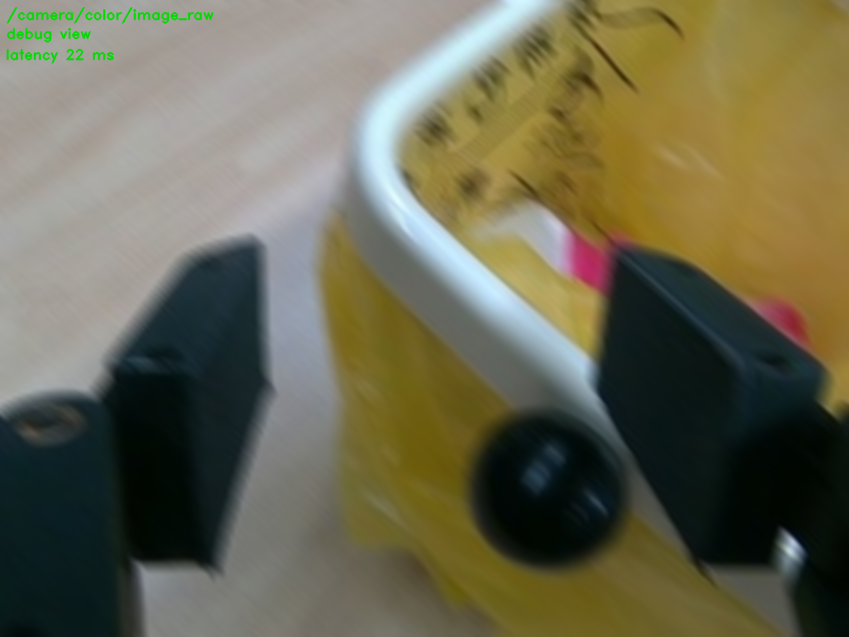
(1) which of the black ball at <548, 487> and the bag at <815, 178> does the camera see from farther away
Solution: bag
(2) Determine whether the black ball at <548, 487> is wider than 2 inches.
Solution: no
